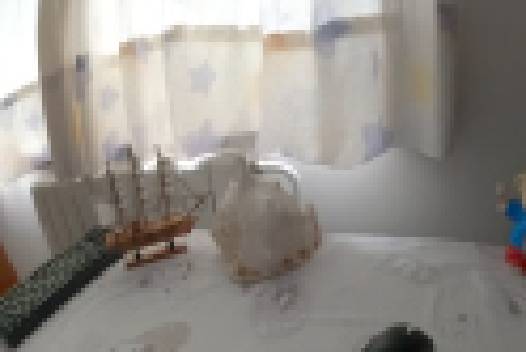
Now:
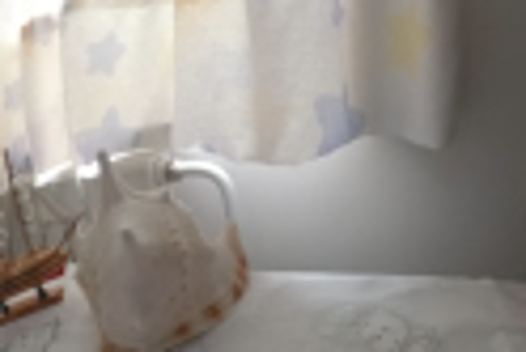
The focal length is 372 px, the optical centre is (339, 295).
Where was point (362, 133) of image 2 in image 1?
[391, 146]
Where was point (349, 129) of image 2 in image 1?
[383, 143]
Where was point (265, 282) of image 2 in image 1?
[331, 239]
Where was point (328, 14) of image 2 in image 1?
[370, 70]
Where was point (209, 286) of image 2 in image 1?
[302, 238]
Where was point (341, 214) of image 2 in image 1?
[375, 201]
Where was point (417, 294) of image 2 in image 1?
[425, 248]
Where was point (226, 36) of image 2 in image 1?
[302, 79]
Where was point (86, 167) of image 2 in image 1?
[188, 161]
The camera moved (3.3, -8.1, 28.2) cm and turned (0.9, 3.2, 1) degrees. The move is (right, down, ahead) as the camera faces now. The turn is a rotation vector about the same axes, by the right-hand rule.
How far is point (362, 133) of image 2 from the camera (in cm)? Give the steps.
In image 1: (391, 146)
Lens distortion: too large to triangulate
Depth ≈ 57.2 cm
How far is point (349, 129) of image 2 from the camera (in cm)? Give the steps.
In image 1: (383, 143)
Lens distortion: too large to triangulate
Depth ≈ 52.7 cm
